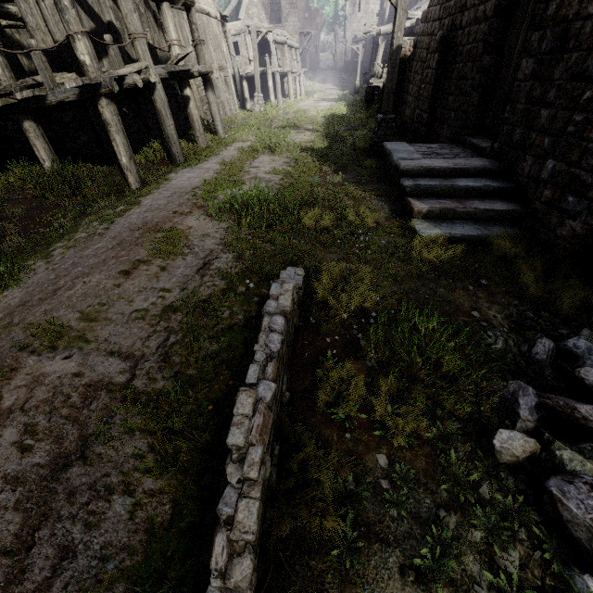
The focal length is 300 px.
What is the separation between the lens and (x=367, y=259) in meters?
5.34

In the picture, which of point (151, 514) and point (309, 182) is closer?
point (151, 514)

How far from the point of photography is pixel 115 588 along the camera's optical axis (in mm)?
2121

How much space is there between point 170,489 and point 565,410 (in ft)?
12.0

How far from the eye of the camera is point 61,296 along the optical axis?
454cm

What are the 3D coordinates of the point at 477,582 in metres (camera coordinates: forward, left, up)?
(2.22, -1.35, -2.14)

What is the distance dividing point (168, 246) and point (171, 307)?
5.76 ft

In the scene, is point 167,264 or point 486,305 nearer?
point 486,305

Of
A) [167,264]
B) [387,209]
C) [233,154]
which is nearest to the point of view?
[167,264]

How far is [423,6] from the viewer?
76.9ft

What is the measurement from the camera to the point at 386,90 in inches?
383

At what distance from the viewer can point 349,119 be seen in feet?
55.6

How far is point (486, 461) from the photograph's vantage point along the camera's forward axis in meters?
2.80

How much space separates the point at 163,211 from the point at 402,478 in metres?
6.70

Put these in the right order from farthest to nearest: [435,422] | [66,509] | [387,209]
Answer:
1. [387,209]
2. [435,422]
3. [66,509]

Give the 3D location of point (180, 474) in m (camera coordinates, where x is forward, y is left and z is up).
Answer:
(2.69, 1.05, -1.62)

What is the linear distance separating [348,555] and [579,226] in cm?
556

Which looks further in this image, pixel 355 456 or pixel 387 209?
pixel 387 209

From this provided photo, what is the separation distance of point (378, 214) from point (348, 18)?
252 feet

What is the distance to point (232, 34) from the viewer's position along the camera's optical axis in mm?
24578

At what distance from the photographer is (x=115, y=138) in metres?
7.80

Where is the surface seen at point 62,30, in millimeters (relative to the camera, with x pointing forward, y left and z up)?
(8453, 6670, 7595)

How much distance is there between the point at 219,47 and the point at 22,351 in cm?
2267
